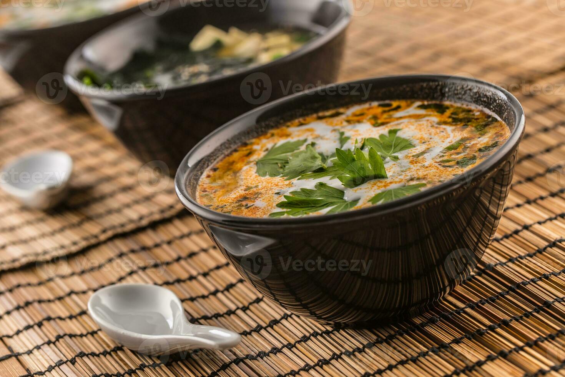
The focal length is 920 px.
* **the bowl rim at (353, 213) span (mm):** 150
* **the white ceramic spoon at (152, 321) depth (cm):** 48.1
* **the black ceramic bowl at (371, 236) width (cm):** 13.1
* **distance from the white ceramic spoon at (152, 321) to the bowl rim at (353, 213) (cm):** 15.1
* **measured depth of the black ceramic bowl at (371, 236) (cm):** 39.0
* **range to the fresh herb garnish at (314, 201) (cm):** 41.5
